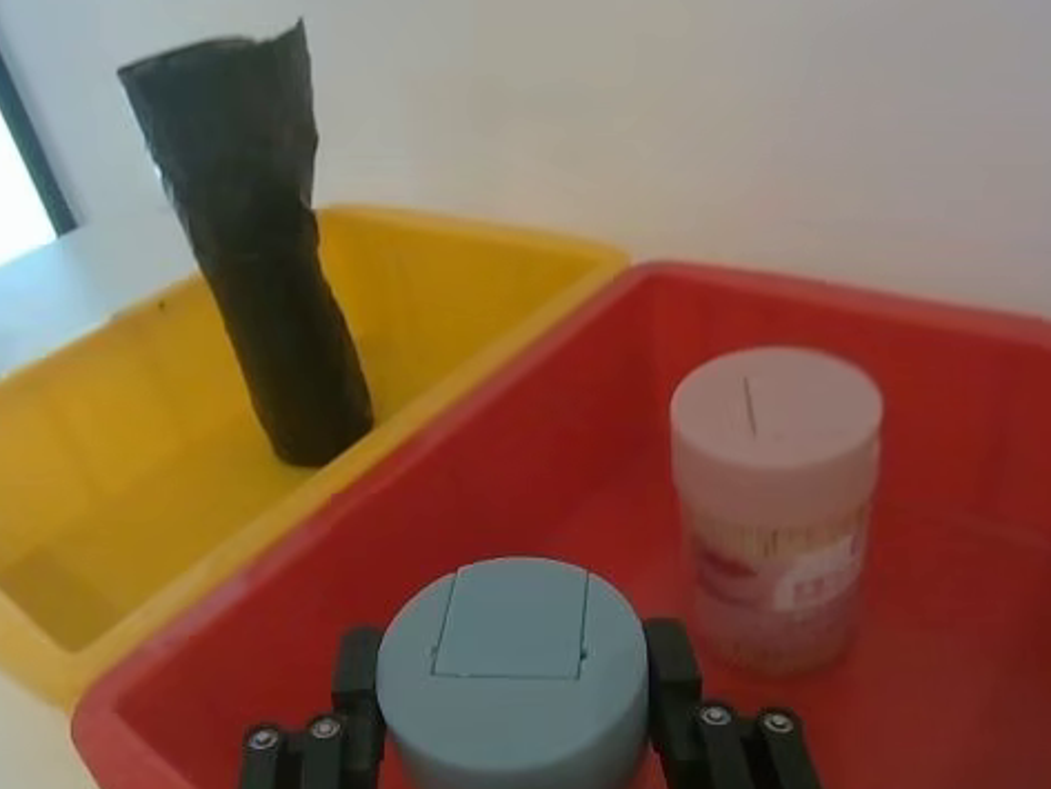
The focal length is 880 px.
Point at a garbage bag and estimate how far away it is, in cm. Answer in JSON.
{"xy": [223, 112], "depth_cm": 27.9}
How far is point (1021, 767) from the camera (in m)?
0.213
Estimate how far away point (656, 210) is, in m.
0.400
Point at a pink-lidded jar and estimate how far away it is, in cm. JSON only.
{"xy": [772, 423], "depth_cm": 20.9}
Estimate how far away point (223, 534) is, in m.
0.341
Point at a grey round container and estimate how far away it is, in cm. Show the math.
Location: (514, 658)
Edges: (378, 695), (645, 695)
Apparent span = 645 - 378 = 267 px
Physical span ≈ 4.8 cm
Depth = focal length × physical span / apparent span = 880 × 4.8 / 267 = 15.8 cm
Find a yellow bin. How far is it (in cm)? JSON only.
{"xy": [81, 496], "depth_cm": 36.3}
